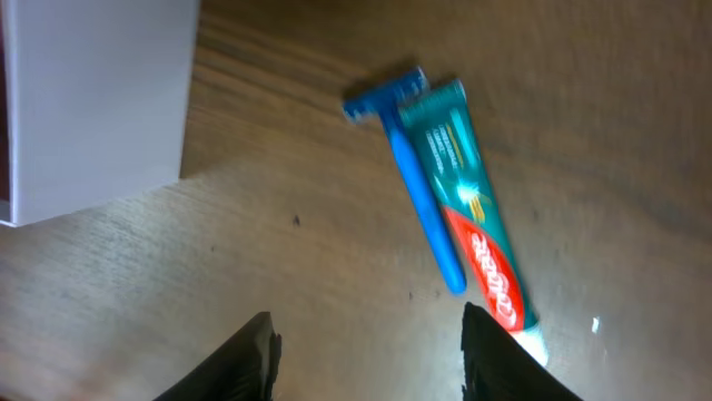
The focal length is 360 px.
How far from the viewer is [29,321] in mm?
282

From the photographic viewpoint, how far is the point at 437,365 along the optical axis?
21.5 centimetres

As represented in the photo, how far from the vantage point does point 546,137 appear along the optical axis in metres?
0.174

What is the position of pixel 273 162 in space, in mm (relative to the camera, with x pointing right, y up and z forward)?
(-46, 21, 207)

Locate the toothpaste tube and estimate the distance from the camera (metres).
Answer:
[473, 223], 0.174 metres

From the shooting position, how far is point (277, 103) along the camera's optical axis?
19.8 centimetres

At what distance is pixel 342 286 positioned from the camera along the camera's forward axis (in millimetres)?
216

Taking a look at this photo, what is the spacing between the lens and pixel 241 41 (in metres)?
0.195

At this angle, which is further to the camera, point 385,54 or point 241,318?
point 241,318

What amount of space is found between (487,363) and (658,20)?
0.170 metres

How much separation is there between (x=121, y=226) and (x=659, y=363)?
1.074ft

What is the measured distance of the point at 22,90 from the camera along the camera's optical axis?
0.396 feet

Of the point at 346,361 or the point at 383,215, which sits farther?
the point at 346,361

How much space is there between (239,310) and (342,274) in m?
0.077

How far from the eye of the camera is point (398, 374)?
8.76 inches

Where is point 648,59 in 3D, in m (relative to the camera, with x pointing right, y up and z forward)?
(0.131, 0.062, 0.158)

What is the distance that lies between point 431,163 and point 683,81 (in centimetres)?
11.4

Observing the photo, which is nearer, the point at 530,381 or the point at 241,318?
the point at 530,381
